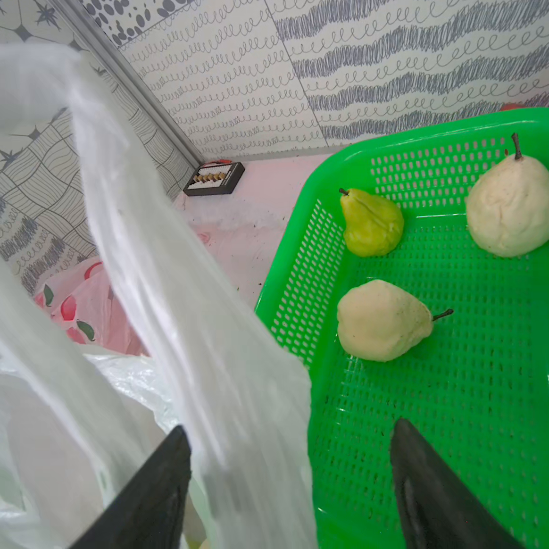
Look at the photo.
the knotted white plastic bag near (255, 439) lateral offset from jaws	0.011m left
